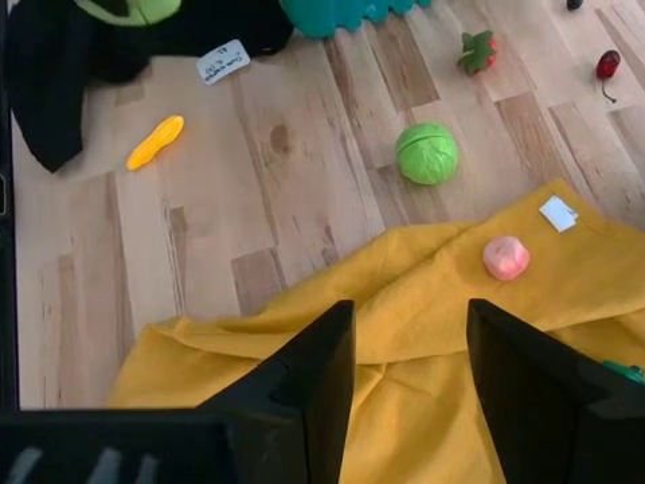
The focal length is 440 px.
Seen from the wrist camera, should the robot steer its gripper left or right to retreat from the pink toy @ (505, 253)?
Left
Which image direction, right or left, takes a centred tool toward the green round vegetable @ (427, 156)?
Right
